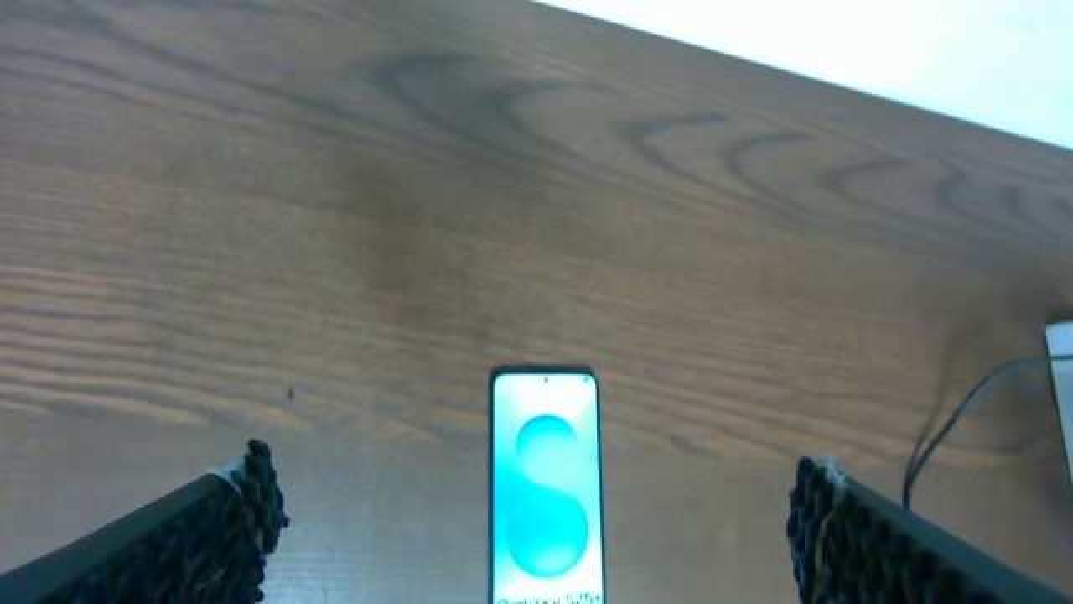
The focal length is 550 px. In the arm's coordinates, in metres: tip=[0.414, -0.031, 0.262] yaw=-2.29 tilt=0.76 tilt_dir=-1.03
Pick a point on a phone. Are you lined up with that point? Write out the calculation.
Phone: pixel (545, 484)
Going straight down, the gripper lands at: (417, 460)
Error right in the picture ≈ 0.083 m
Error up in the picture ≈ -0.014 m
Picture right, in the arm's axes = (cos(yaw), sin(yaw)) = (cos(-2.29), sin(-2.29)) = (-0.659, -0.752)
Picture up, in the arm's axes = (-sin(yaw), cos(yaw)) = (0.752, -0.659)
Move = error right × picture right + error up × picture up = 0.083 × (-0.659, -0.752) + (-0.014) × (0.752, -0.659) = (-0.065, -0.053) m
New position = tip + move = (0.414, -0.031) + (-0.065, -0.053) = (0.349, -0.084) m
Distance to move = √((-0.065)² + (-0.053)²) = 0.084 m
Lined up (within 0.02 m)? 0.084 ≥ 0.02, so no
